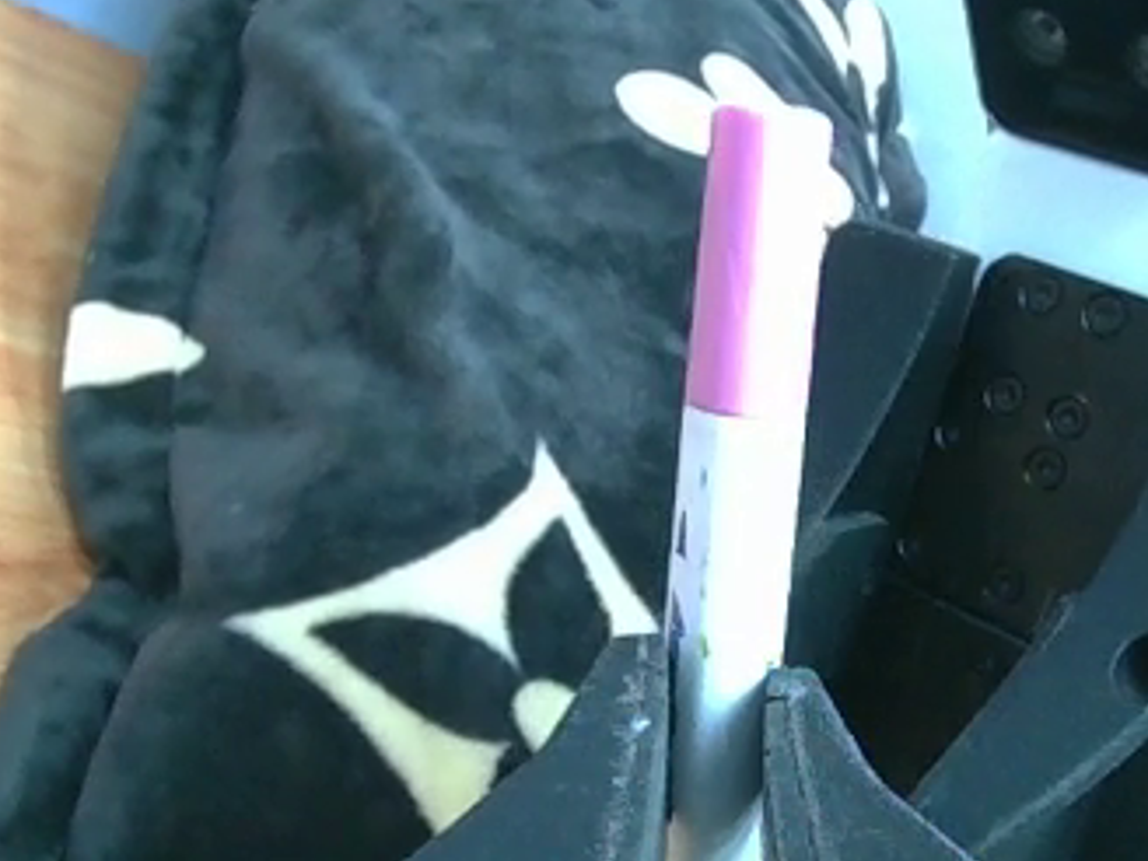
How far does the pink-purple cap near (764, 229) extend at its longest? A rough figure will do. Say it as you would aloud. one inch
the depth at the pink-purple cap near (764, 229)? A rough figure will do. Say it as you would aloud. five inches
